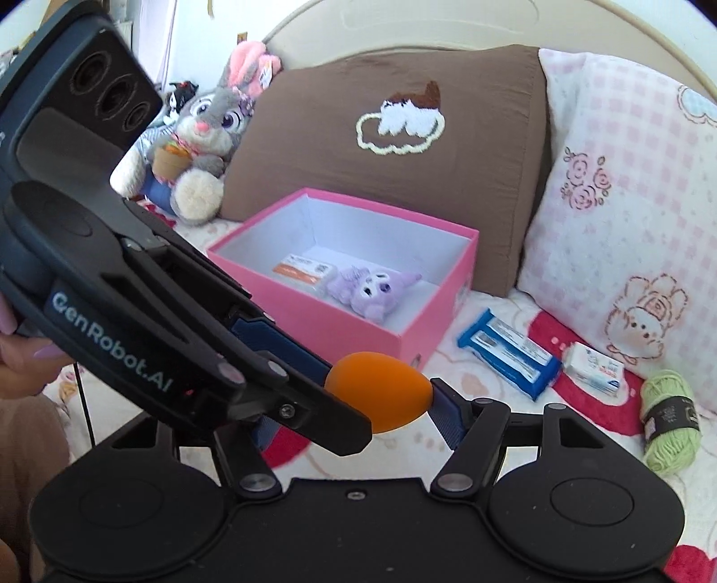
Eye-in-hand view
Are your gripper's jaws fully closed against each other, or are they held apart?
Held apart, around an object
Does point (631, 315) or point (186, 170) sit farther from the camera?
point (186, 170)
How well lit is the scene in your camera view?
The scene is brightly and fairly evenly lit.
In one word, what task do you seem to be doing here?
Packing
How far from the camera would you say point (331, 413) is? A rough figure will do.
4 in
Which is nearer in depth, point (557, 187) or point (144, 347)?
point (144, 347)
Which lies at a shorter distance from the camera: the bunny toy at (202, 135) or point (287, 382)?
point (287, 382)
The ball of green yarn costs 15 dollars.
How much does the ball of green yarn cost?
The ball of green yarn costs 15 dollars.
